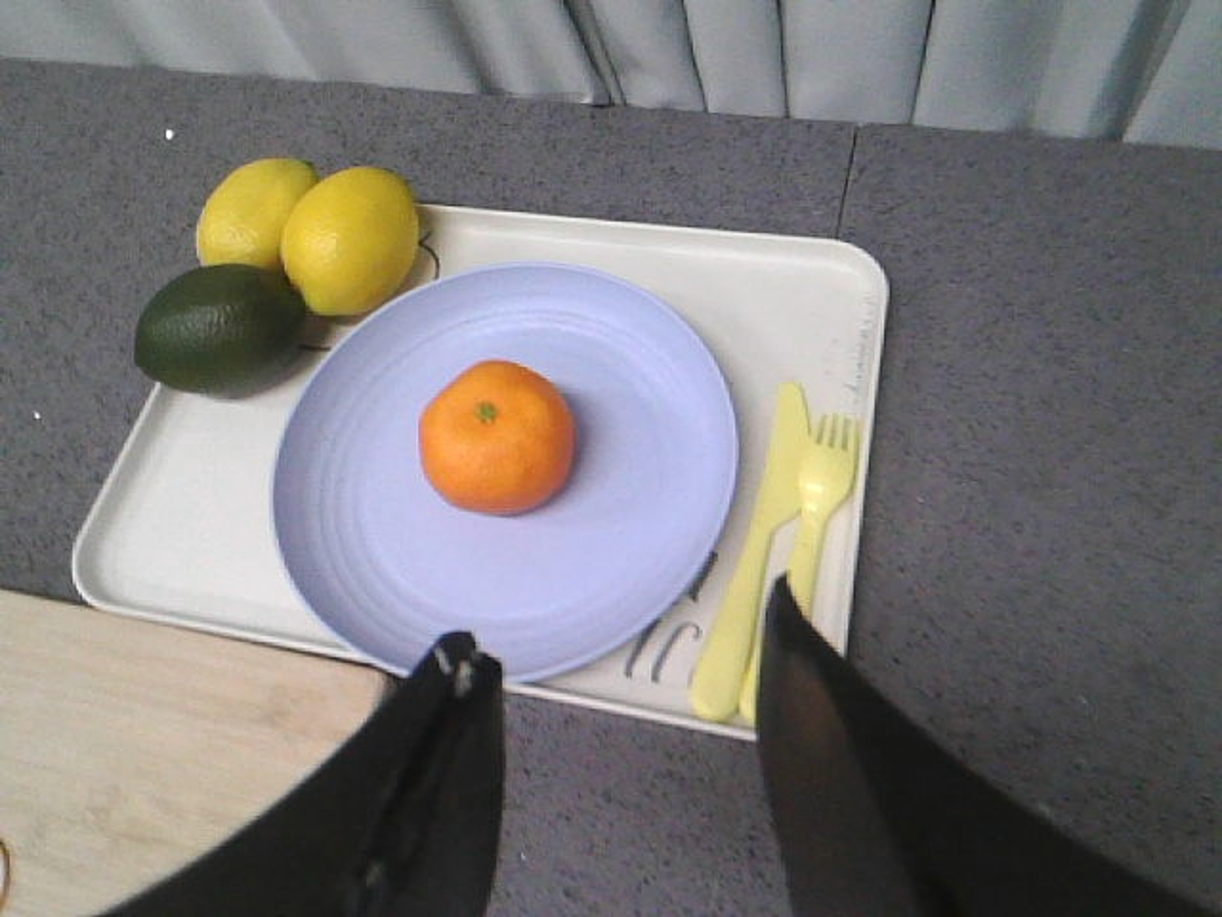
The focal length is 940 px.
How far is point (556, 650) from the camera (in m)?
0.423
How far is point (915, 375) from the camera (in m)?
0.472
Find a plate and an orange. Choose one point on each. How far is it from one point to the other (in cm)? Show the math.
Plate: at (554, 583), depth ≈ 44.3 cm
Orange: at (499, 430), depth ≈ 41.2 cm
Gap across the image ≈ 7.5 cm
Depth gap = 44.3 - 41.2 = 3.1 cm
Distance = √(gap across the image² + depth gap²) = √(7.5² + 3.1²) = 8.1 cm
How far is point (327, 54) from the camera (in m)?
0.605
